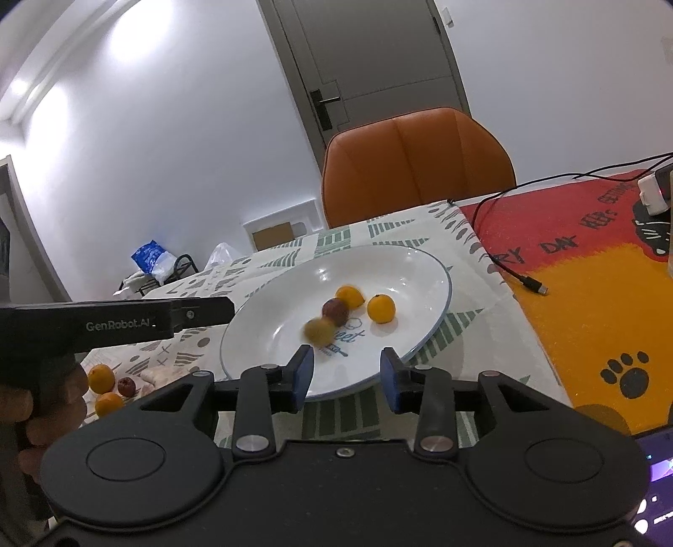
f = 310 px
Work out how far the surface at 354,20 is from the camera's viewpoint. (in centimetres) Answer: 123.6 cm
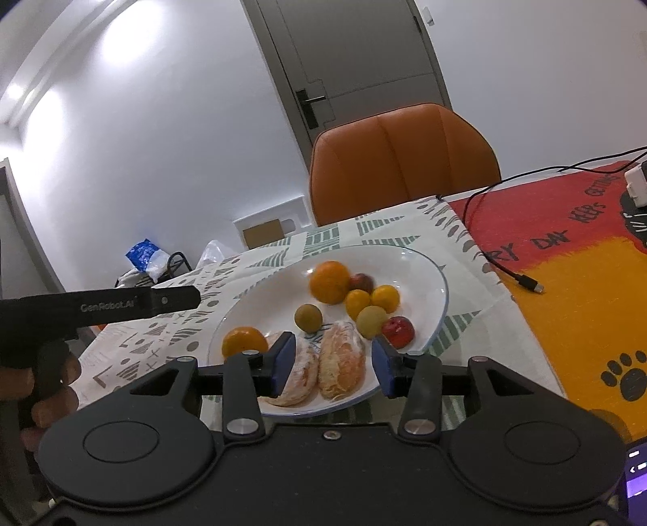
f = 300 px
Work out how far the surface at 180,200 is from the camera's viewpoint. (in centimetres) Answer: 173.2 cm
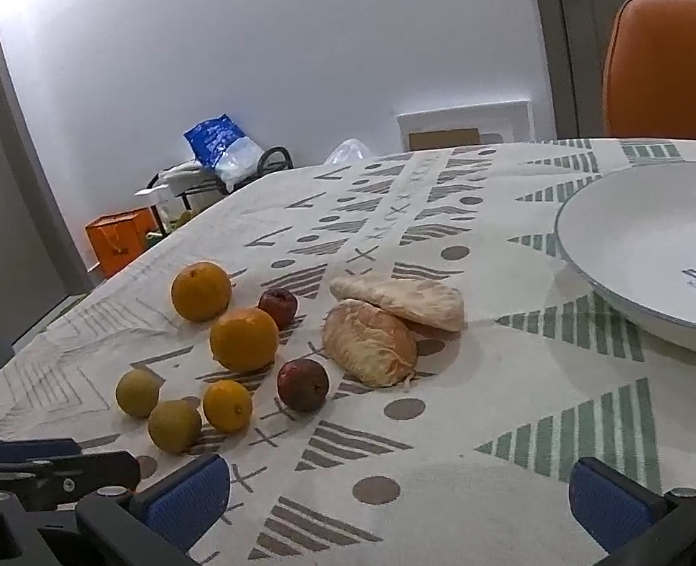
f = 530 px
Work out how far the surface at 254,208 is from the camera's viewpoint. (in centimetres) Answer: 56.6 cm
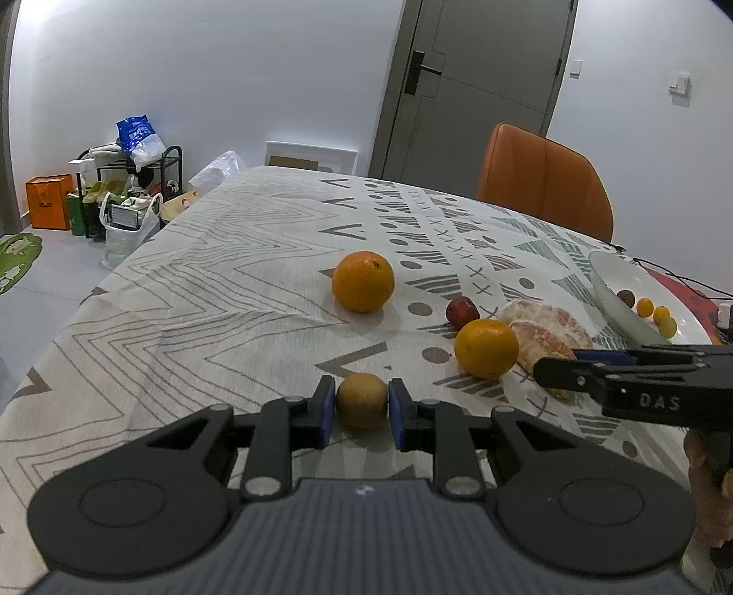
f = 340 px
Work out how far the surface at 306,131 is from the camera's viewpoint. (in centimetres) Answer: 149.6 cm
